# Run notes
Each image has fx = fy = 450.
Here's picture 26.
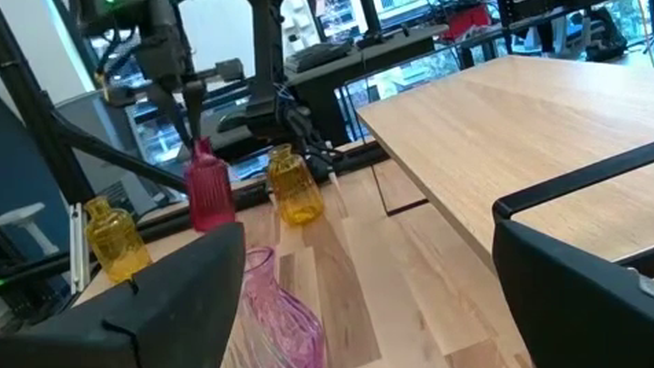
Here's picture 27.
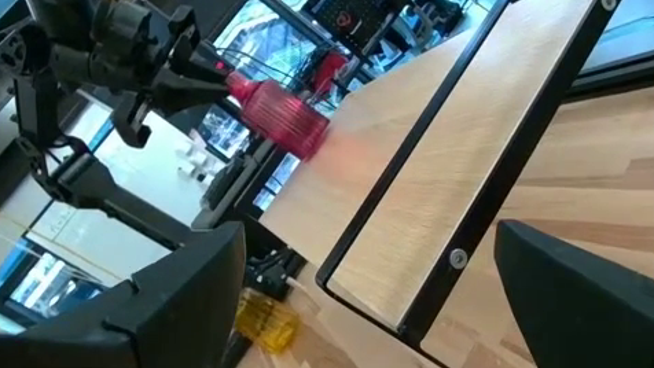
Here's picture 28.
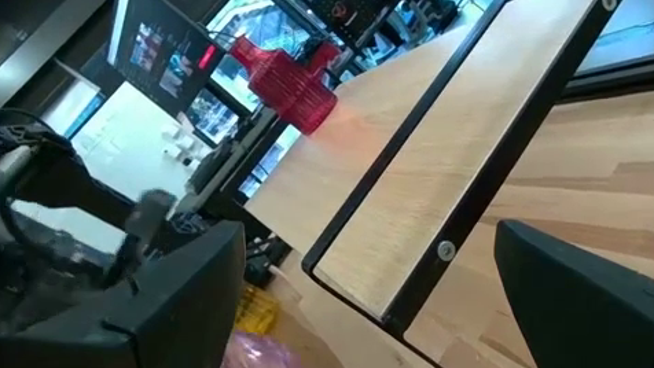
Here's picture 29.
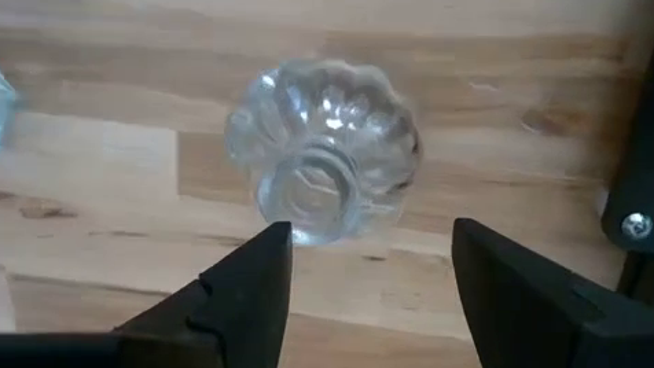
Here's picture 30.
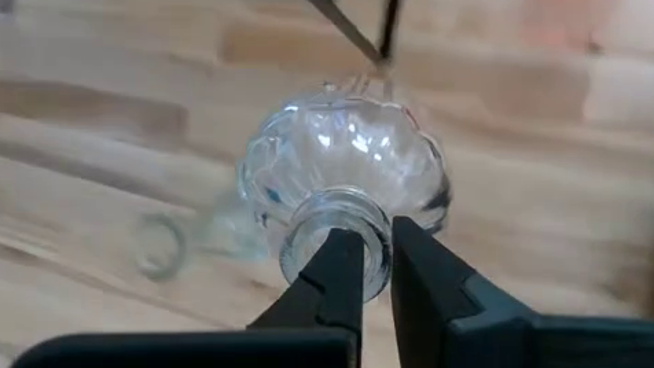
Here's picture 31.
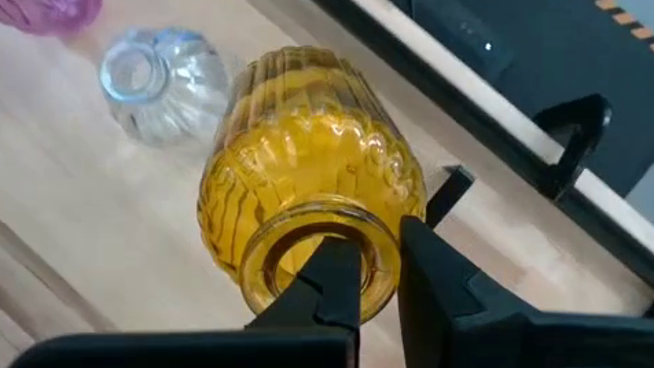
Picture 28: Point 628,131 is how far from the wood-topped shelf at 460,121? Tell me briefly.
It's about 20.3 cm.
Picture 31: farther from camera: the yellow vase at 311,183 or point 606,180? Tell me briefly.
Point 606,180 sits farther back.
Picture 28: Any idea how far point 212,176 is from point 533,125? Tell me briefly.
About 115.1 cm, straight-line.
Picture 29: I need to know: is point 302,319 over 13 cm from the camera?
yes
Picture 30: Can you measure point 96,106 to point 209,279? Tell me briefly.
Around 19.9 cm, point to point.
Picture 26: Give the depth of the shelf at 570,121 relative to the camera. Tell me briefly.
About 27.8 cm from the camera.
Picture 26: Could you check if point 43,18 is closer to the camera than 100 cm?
no
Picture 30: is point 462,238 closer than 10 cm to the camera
no
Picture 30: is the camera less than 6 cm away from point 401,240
no
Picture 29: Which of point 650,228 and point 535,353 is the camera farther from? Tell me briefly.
point 650,228
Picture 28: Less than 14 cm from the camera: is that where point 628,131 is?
no
